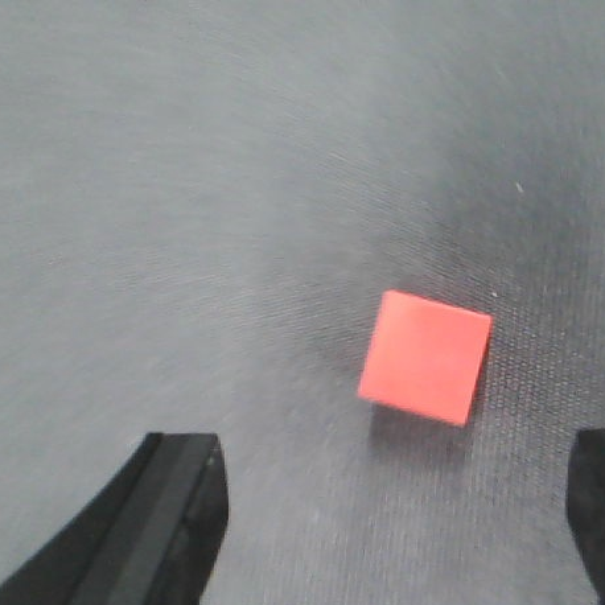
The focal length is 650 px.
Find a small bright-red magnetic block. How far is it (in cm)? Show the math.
Position in the image: (429, 344)
Endpoints: (372, 343), (479, 372)
Apparent size = sqrt((479 - 372)^2 + (372 - 343)^2) = 111 px
Actual size: about 3.5 cm
Distance = focal length * actual size / apparent size = 650 * 3.5 / 111 = 20.5 cm
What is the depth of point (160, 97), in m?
0.266
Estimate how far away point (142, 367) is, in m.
0.251
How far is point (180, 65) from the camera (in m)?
0.267
